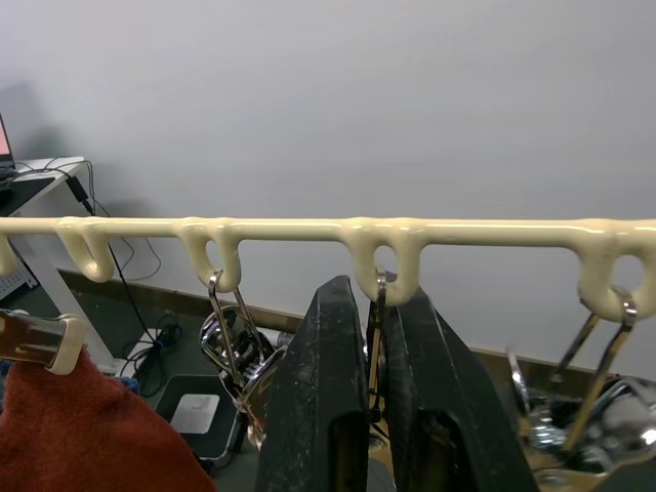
Find the distance between the surface at column 621, row 249 and the camera. I need it in mm.

72 millimetres.

For this image, determine the depth of the surface at column 28, row 203. I need it in mm.

855 millimetres.

For the surface at column 13, row 199 and the surface at column 366, row 262, which is farther from the camera?

The surface at column 13, row 199.

distance camera the metal clip at pixel column 380, row 309
I need it in mm.

83 millimetres.

What's the depth to the surface at column 83, row 192 (mm)?

937 millimetres.

